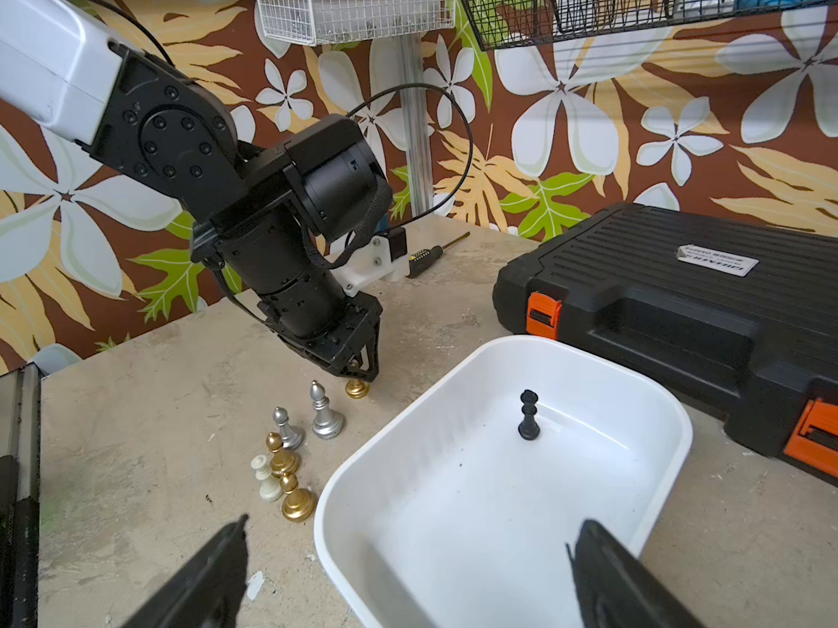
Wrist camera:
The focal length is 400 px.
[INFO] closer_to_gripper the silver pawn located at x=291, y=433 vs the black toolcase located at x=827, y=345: silver pawn
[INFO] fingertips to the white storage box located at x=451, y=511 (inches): 9
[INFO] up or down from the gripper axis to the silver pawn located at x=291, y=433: down
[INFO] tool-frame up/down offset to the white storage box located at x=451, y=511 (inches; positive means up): -7
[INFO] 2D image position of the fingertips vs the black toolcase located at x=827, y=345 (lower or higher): lower
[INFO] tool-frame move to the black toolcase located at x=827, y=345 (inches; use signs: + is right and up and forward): 12, -2, 7
